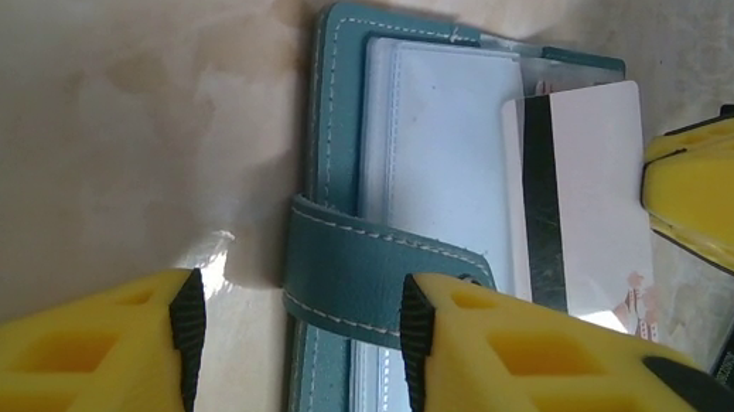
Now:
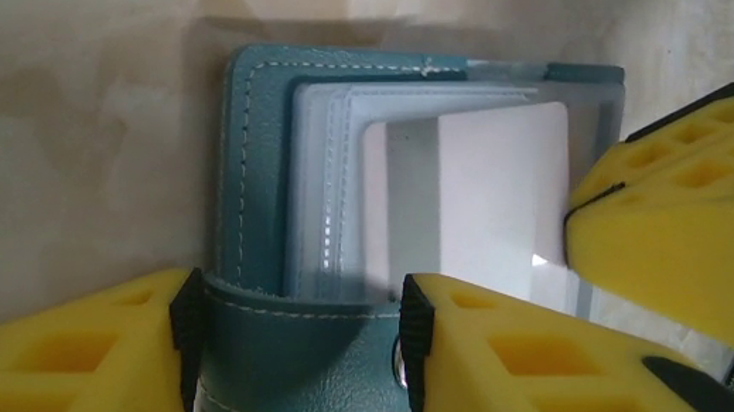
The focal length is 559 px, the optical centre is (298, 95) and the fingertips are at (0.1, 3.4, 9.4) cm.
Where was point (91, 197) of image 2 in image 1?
[185, 165]
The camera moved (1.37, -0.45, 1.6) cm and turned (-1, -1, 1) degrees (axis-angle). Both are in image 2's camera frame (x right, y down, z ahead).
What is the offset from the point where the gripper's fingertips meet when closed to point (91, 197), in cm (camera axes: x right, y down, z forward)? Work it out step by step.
In image 1: (185, 165)
Lens distortion: small
Corrected for the turn = (185, 165) rotated by (1, 1, -1) degrees = (196, 157)
Disparity in x = 196 - 91 = 105 px
Pixels from centre = 196 - 298 = -102 px
Depth = (focal length * move right - pixels from centre * move ahead) / disparity = (559 * 1.37 - (-102) * 1.6) / 105 = (765.83 - (-163.2)) / 105 = 929.03 / 105 = 8.8 cm
Right of the camera = (x - centre x) * depth / focal length = (91 - 298) * 8.8 / 559 = -3.3 cm
Down from the camera = (y - centre y) * depth / focal length = (197 - 95) * 8.8 / 559 = 1.6 cm
From the fingertips = (right, down, depth) - fingertips = (-3.3, 1.6, 8.8) - (0.1, 3.4, 9.4) = (-3.4, -1.8, -0.6) cm
Would closing now pinch that exact spot? no
